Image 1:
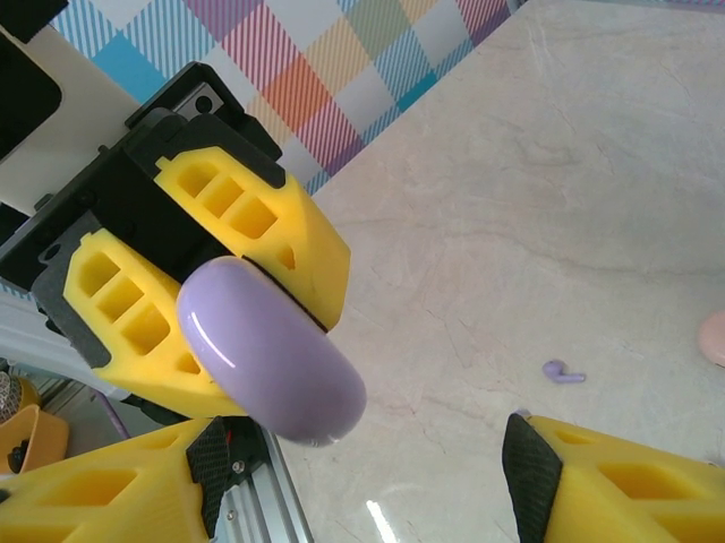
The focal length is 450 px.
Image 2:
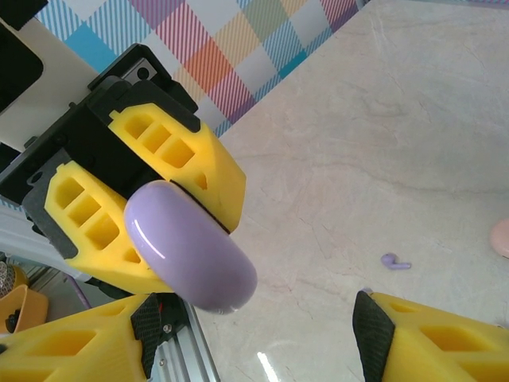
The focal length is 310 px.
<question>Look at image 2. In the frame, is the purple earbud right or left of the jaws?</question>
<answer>right</answer>
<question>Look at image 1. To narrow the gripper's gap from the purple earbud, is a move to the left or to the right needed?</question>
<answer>right</answer>
